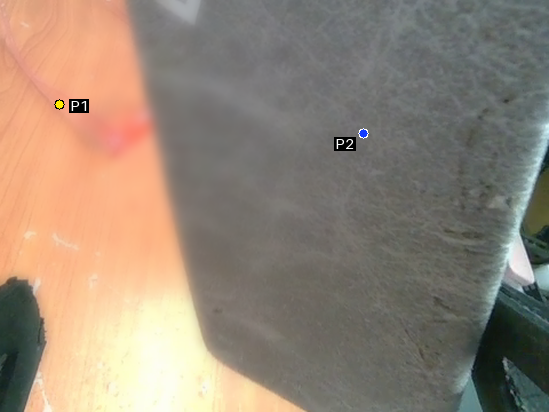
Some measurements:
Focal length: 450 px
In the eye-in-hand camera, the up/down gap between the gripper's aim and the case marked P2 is 4.3 cm up.
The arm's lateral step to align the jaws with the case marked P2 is 1.8 cm right.
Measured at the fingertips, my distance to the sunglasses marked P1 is 31.3 cm.
